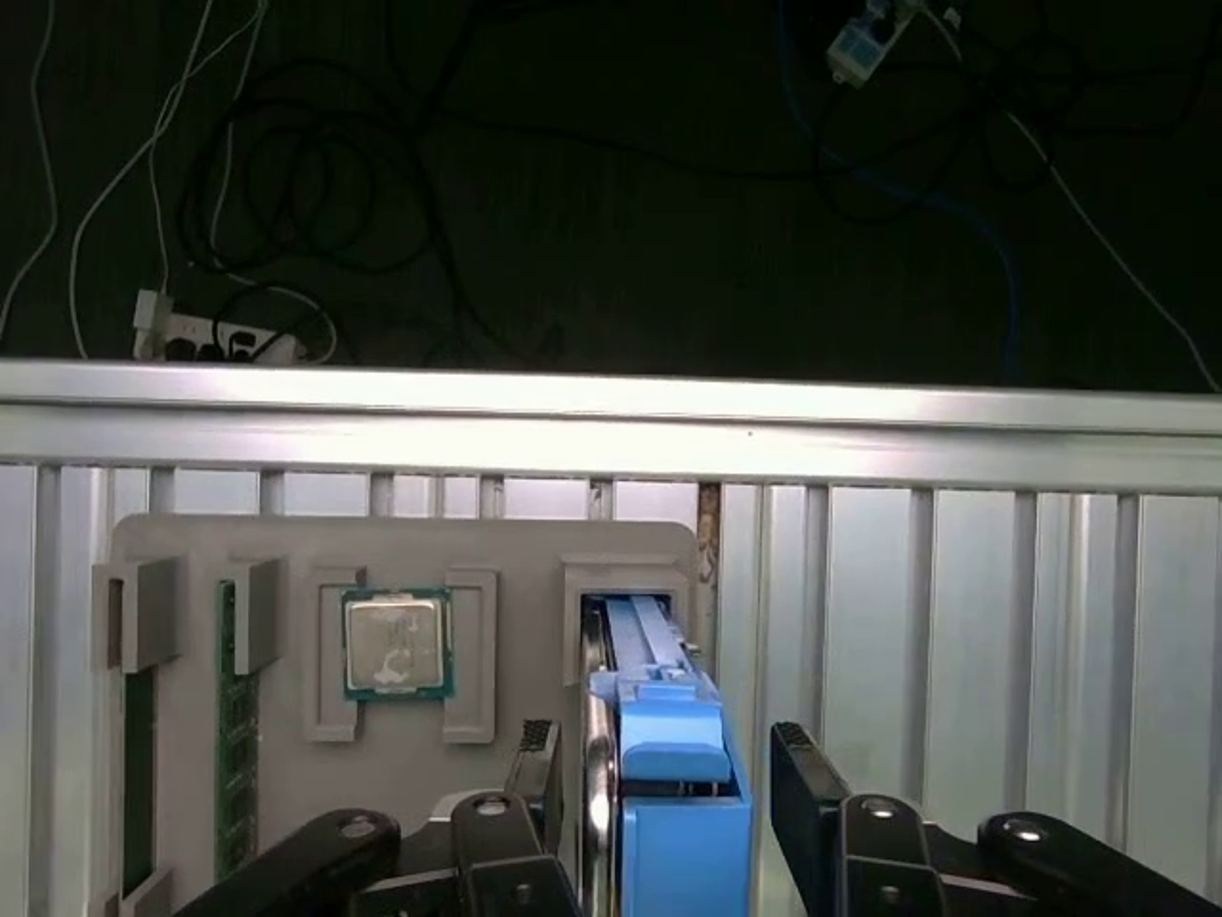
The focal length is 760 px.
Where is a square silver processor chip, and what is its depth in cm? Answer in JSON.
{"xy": [396, 648], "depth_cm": 25.3}
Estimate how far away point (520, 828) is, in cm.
9.9
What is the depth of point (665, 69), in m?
1.105
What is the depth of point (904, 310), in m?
1.134
